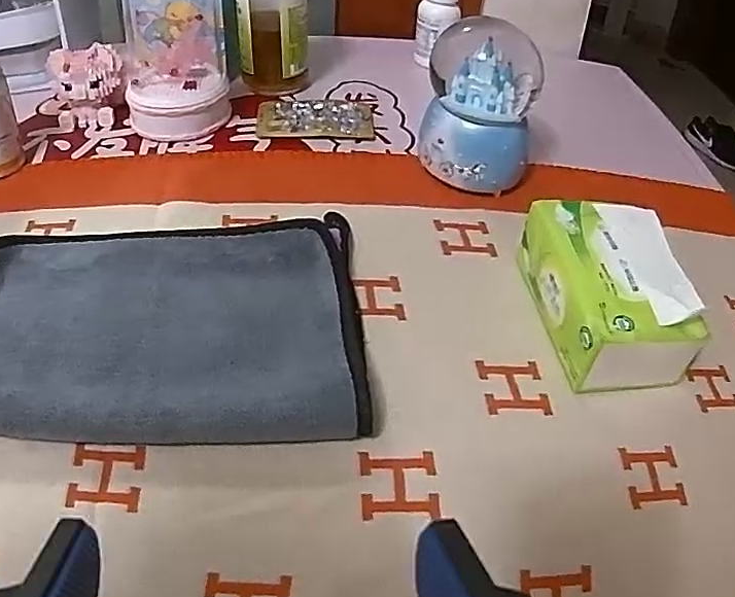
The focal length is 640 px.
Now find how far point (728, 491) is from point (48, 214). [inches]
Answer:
23.0 inches
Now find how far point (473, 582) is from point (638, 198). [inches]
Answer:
22.9 inches
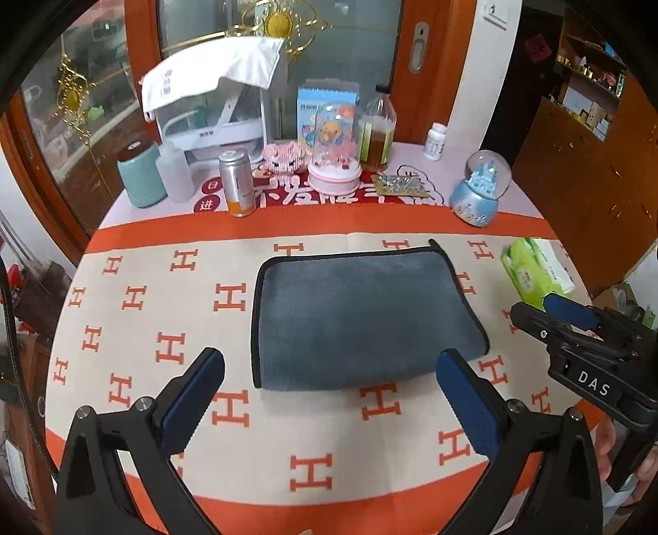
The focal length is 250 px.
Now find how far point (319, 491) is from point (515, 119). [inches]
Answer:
110.7 inches
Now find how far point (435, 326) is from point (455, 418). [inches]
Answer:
4.9 inches
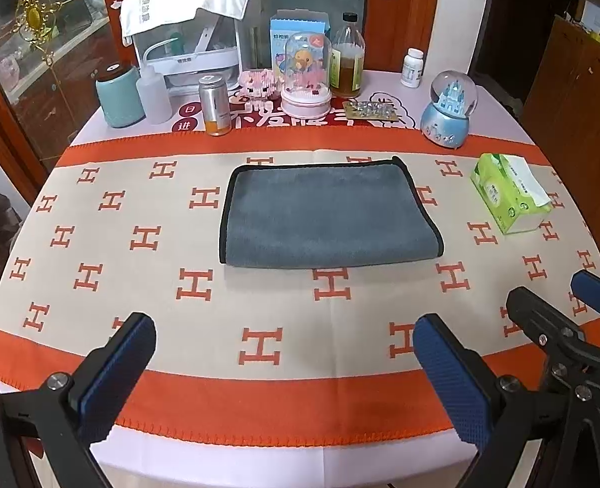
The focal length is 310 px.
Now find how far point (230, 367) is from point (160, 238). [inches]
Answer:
8.4 inches
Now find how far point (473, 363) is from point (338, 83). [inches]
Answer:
26.0 inches
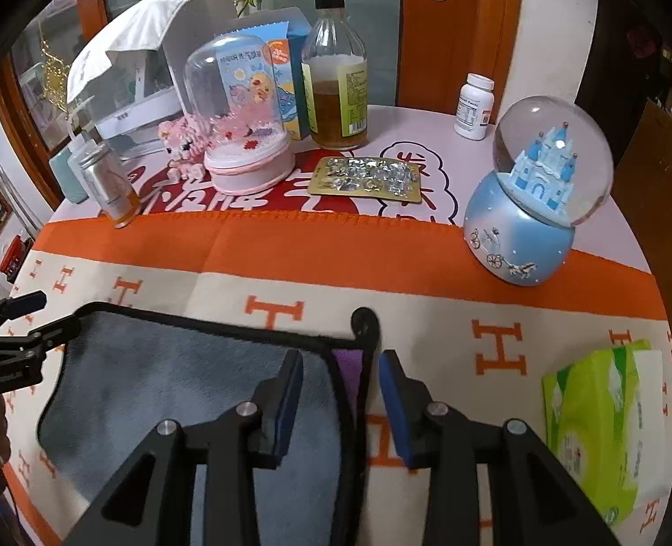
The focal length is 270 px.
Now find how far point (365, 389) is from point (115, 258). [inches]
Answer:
12.3 inches
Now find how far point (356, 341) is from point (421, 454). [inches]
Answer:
4.4 inches
